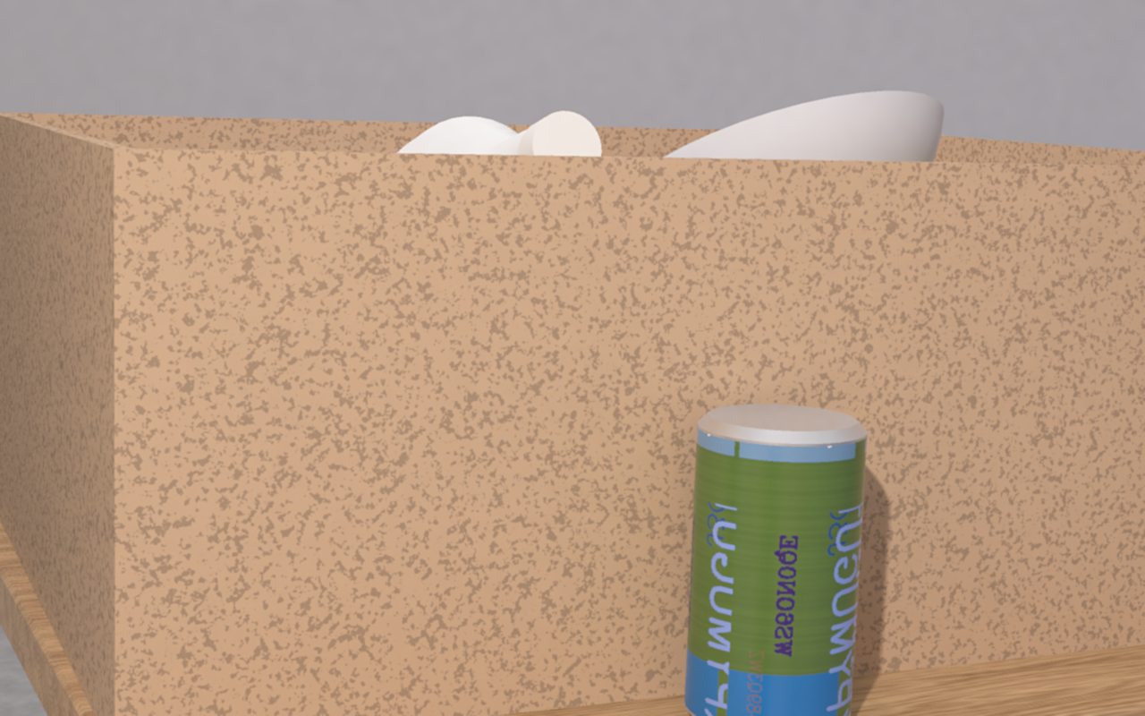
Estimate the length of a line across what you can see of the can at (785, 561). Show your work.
Real span ≈ 6.5 cm
Edge pixels: (690, 557), (858, 565)
Span in pixels = √((858 − 690)² + (565 − 557)²) = 168 px
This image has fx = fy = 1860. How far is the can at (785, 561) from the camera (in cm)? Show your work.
Distance = focal length × real span ÷ span in pixels = 1860 × 6.5 ÷ 168 = 72.0 cm
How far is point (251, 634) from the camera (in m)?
0.691
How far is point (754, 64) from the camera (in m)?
3.398
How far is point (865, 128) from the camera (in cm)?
84.0
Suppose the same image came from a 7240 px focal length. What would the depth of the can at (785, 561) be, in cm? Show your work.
Distance = focal length × real span ÷ span in pixels = 7240 × 6.5 ÷ 168 = 280.1 cm
